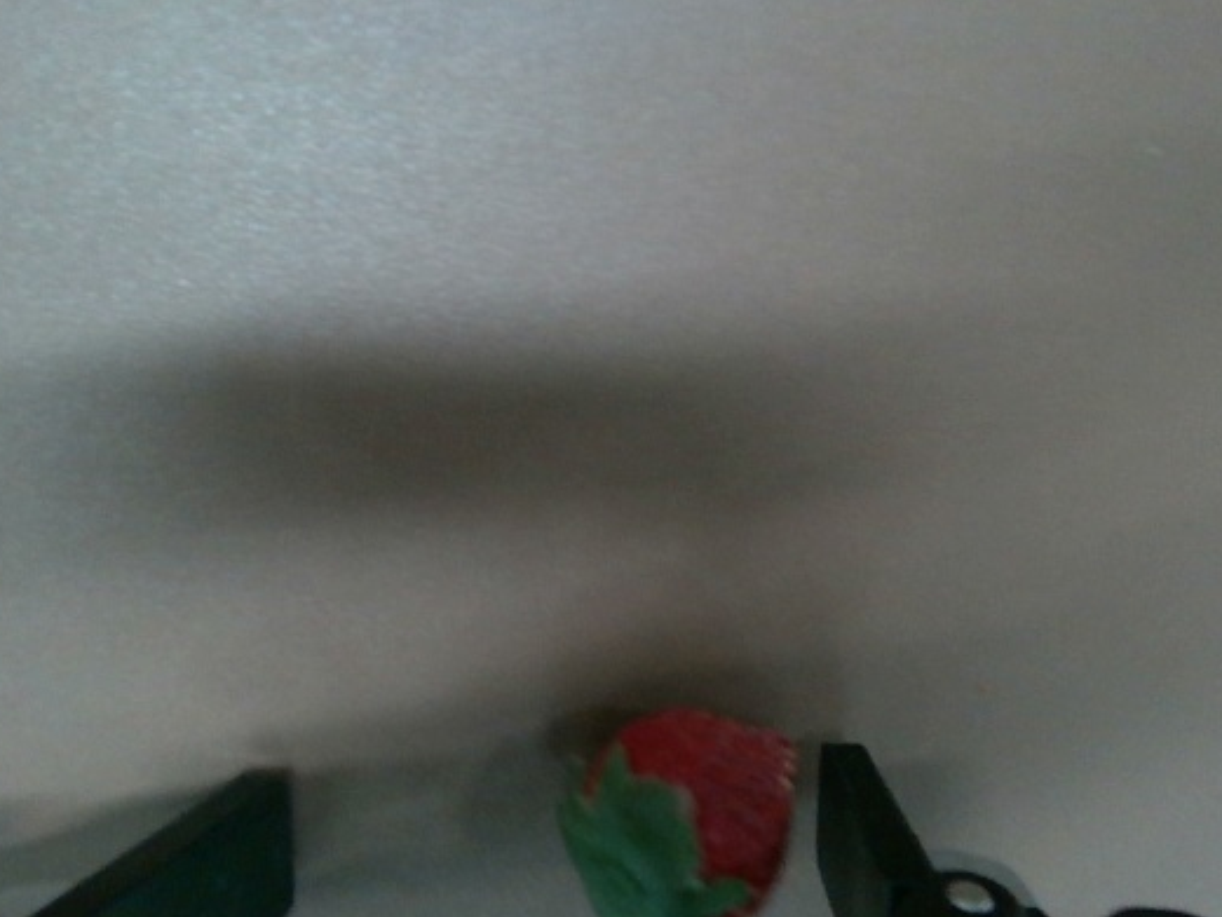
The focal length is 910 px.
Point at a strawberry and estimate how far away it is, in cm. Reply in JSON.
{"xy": [679, 814], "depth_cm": 12.0}
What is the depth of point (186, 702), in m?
0.127
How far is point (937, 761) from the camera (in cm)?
15.0
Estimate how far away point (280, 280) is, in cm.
12.1
